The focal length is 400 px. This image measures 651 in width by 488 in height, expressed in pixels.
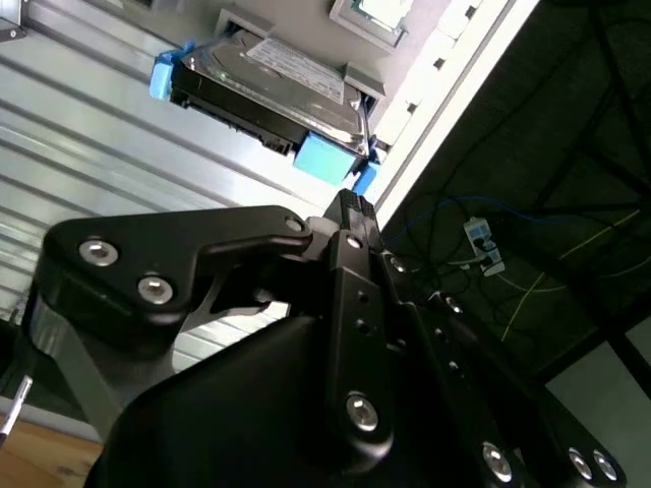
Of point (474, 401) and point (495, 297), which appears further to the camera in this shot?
point (495, 297)

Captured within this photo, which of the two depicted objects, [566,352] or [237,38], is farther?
[566,352]

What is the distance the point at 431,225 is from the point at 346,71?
110.1cm

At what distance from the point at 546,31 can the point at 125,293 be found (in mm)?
1243

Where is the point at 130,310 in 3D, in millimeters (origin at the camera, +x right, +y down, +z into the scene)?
(-32, 11, 66)

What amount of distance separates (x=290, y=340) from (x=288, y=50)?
25.6 centimetres

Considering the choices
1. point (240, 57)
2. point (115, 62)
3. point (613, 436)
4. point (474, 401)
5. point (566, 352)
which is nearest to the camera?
point (474, 401)

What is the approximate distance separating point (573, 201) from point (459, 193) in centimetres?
35.1

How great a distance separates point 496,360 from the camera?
0.340 feet

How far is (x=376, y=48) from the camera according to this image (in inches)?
11.98

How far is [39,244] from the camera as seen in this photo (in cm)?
43.9

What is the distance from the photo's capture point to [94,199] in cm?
40.2

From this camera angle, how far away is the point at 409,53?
30.6cm

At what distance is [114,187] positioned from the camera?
39.4 centimetres

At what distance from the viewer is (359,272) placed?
0.362ft

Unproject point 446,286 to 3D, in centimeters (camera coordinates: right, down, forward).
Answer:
(44.2, 16.1, 146.1)

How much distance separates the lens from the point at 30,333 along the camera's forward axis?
0.256 ft
